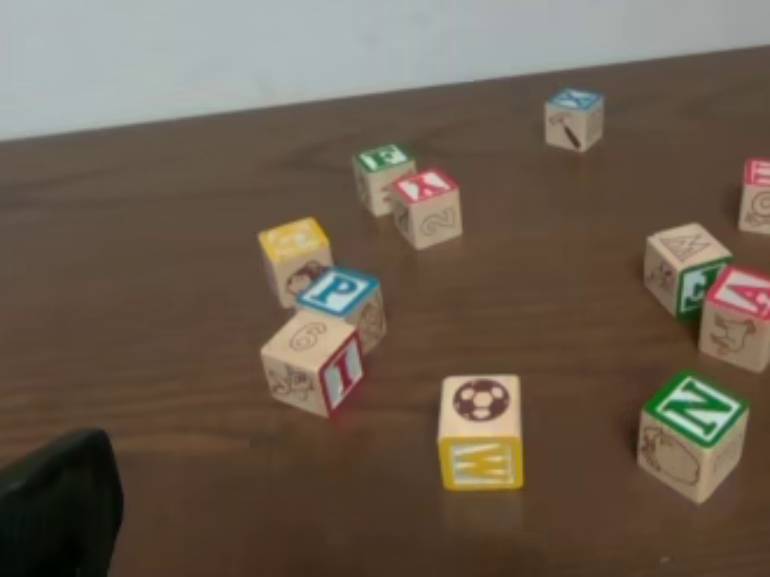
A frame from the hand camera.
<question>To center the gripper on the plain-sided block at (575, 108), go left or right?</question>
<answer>Right</answer>
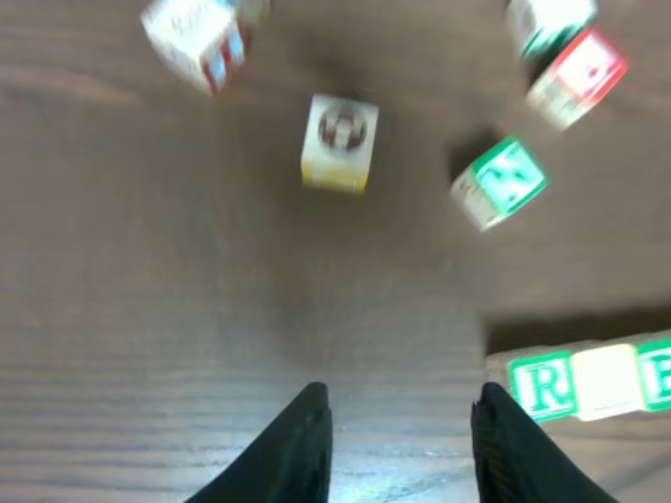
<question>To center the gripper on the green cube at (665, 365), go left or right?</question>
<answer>Right</answer>
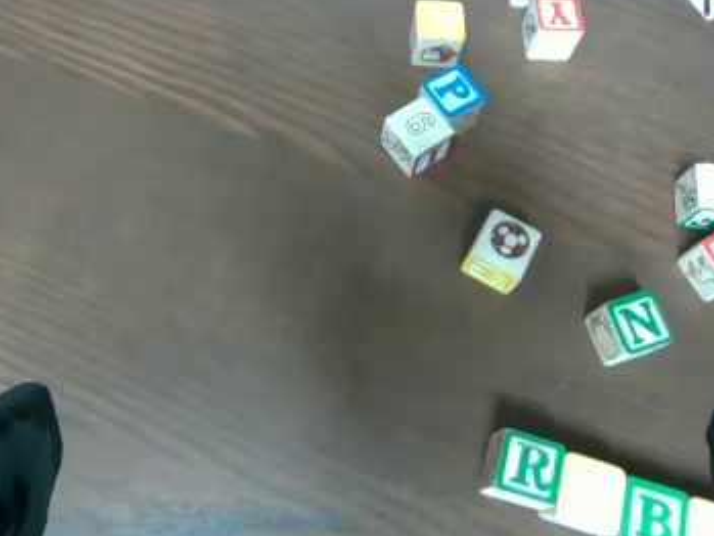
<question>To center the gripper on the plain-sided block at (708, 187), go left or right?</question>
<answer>Right</answer>
